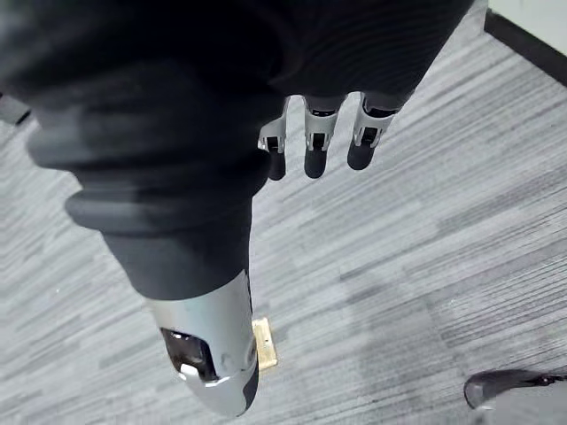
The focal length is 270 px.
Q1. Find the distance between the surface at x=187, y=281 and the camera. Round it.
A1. 6 cm

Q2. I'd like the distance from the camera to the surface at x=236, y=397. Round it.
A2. 8 cm

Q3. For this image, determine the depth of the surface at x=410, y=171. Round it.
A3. 61 cm

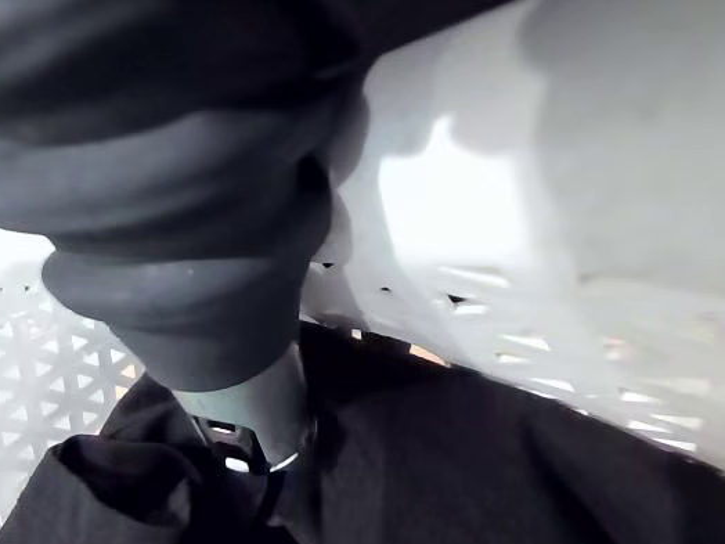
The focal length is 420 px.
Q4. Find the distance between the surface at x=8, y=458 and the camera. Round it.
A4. 13 cm

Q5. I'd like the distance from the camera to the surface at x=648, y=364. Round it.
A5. 6 cm

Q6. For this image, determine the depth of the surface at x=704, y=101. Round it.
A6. 4 cm

